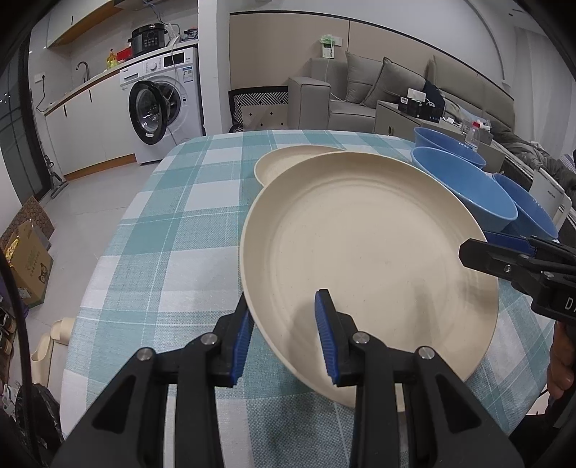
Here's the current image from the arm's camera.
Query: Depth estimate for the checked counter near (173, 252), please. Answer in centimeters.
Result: 22.0 cm
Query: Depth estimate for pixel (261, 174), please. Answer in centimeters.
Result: 30.9 cm
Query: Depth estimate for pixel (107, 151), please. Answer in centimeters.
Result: 136.9 cm
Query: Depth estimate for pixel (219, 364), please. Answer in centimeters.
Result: 6.8 cm
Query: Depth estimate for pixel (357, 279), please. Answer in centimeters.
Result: 14.6 cm
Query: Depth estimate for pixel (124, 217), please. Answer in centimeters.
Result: 26.4 cm
